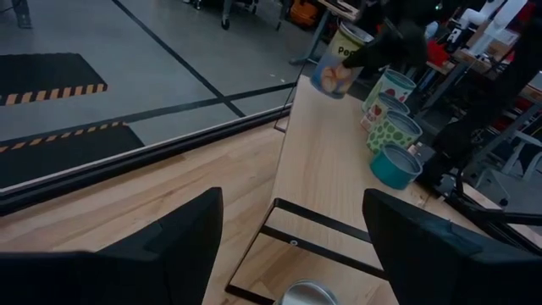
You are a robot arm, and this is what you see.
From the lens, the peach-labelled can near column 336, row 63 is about 0.42m away.
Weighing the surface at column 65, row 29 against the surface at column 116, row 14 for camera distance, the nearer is the surface at column 65, row 29.
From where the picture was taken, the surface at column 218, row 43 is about 3.13m away.
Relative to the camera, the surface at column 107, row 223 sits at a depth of 0.36m.
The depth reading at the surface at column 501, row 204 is 2.51m.
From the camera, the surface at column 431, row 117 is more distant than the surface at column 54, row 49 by 0.92m.
